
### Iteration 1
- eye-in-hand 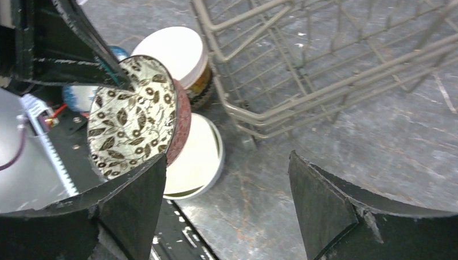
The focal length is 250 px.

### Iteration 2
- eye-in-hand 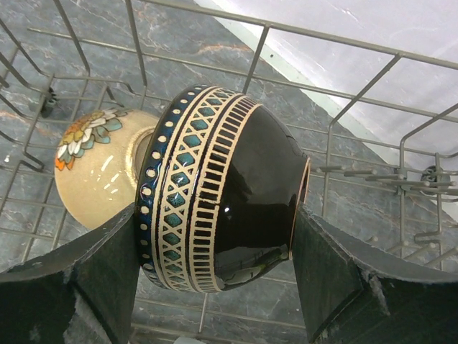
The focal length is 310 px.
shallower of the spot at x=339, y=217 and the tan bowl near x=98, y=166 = tan bowl near x=98, y=166
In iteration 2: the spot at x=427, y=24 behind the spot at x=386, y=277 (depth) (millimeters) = 238
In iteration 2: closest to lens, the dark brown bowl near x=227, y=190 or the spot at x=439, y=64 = dark brown bowl near x=227, y=190
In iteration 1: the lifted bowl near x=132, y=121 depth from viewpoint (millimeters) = 269
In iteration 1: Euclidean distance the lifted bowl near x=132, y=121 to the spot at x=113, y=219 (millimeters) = 204
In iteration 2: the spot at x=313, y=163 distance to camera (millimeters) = 392
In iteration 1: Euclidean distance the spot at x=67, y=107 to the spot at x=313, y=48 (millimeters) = 477
